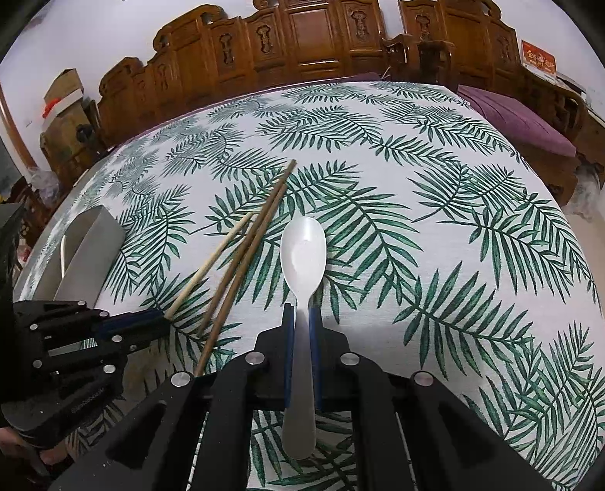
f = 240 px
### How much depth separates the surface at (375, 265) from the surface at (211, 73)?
85.6 cm

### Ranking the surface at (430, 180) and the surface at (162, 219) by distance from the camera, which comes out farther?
The surface at (162, 219)

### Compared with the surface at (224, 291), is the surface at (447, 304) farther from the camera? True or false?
False

